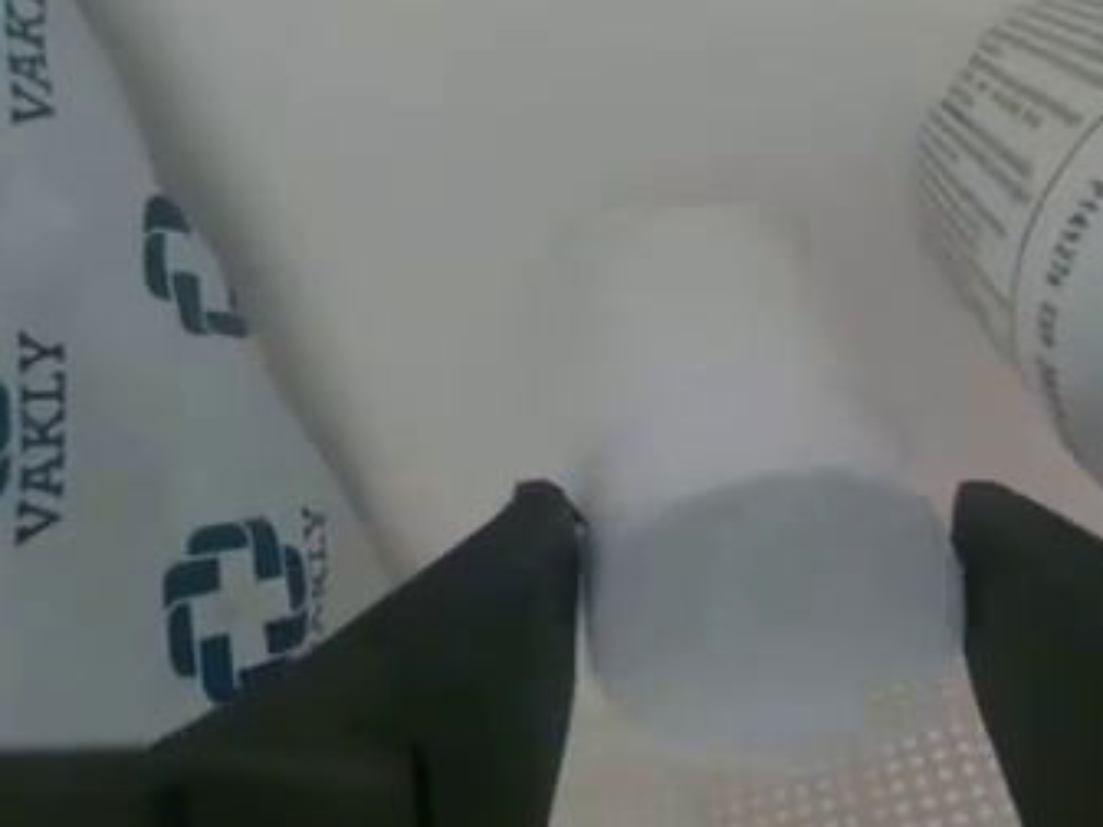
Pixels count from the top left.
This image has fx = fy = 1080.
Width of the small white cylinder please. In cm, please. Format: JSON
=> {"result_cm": 2.9}
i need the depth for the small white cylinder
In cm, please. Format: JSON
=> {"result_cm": 9.1}
